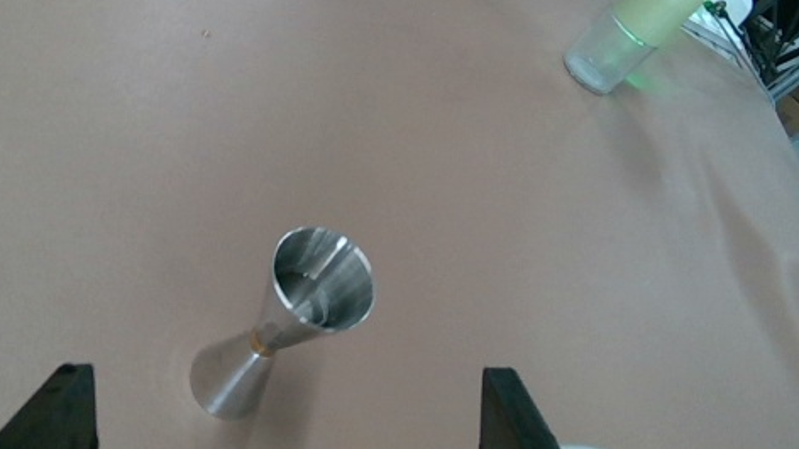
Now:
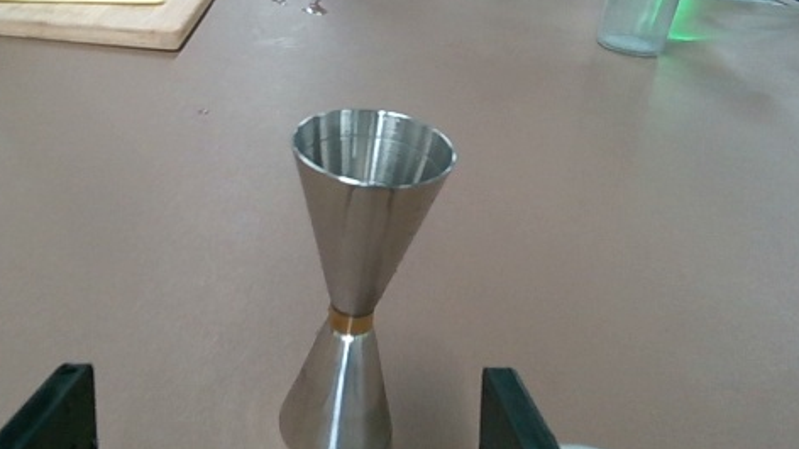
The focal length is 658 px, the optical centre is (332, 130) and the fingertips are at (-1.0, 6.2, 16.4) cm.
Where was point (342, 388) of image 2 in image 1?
[240, 377]
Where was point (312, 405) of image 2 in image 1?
[216, 376]
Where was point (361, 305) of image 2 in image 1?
[273, 343]
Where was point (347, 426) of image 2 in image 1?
[234, 396]
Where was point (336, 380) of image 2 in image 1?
[238, 371]
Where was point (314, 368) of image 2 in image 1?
[227, 354]
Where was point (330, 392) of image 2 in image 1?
[231, 375]
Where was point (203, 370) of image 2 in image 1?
[149, 312]
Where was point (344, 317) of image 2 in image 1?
[260, 345]
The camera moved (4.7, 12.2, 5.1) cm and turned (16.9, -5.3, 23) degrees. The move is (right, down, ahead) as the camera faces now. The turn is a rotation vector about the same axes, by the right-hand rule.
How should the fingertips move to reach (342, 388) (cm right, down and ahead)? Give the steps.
In image 1: (240, 377)
Lens distortion: small
With the camera's turn undone = (240, 377) rotated by (-16.9, 5.3, -23) degrees = (455, 636)
Shift in y = 636 - 388 = 248 px
Pixels from centre = 636 - 130 = 506 px
Depth = (focal length · move down - pixels from centre · move ahead) / shift = (658 · 12.2 - 506 · 5.1) / 248 = (8027.6 - 2580.6) / 248 = 5447 / 248 = 22.0 cm
Right of the camera = (x - centre x) · depth / focal length = (342 - 332) · 22.0 / 658 = 0.3 cm
Down from the camera = (y - centre y) · depth / focal length = (388 - 130) · 22.0 / 658 = 8.6 cm
From the fingertips = (right, down, depth) - fingertips = (0.3, 8.6, 22.0) - (-1.0, 6.2, 16.4) = (1.3, 2.4, 5.6) cm
Between the fingers? no
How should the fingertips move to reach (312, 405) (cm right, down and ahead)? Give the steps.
In image 1: (216, 376)
Lens distortion: small
With the camera's turn undone = (216, 376) rotated by (-16.9, 5.3, -23) degrees = (428, 645)
Shift in y = 645 - 405 = 240 px
Pixels from centre = 645 - 130 = 515 px
Depth = (focal length · move down - pixels from centre · move ahead) / shift = (658 · 12.2 - 515 · 5.1) / 240 = (8027.6 - 2626.5) / 240 = 5401.1 / 240 = 22.5 cm
Right of the camera = (x - centre x) · depth / focal length = (312 - 332) · 22.5 / 658 = -0.7 cm
Down from the camera = (y - centre y) · depth / focal length = (405 - 130) · 22.5 / 658 = 9.4 cm
From the fingertips = (right, down, depth) - fingertips = (-0.7, 9.4, 22.5) - (-1.0, 6.2, 16.4) = (0.3, 3.2, 6.1) cm
Between the fingers? no
